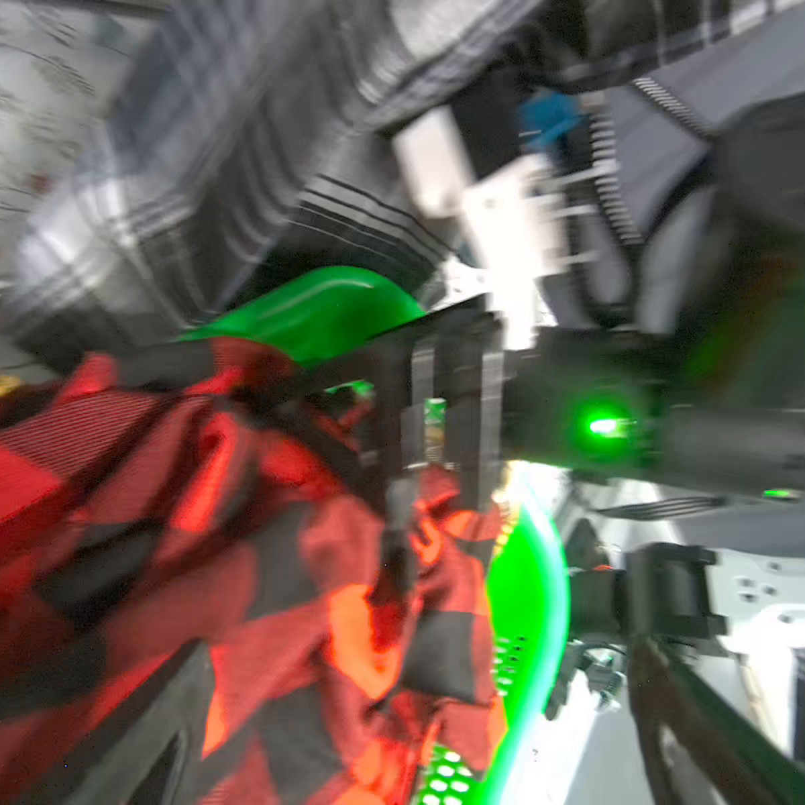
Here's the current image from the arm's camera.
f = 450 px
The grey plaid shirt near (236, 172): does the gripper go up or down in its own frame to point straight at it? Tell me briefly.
It's up.

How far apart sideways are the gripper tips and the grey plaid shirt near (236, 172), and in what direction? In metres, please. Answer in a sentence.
The lateral offset of the grey plaid shirt near (236, 172) from the gripper fingertips is 0.06 m left.

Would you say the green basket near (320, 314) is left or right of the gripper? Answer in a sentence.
Measured against the claw, the green basket near (320, 314) lies left.

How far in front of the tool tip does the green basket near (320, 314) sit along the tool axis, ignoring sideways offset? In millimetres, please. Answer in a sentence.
The along-axis distance from the fingertips to the green basket near (320, 314) works out to 189 mm.

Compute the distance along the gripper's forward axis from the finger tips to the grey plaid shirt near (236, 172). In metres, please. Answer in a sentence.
For the fingertips to be even with the grey plaid shirt near (236, 172), the arm must advance 0.11 m.

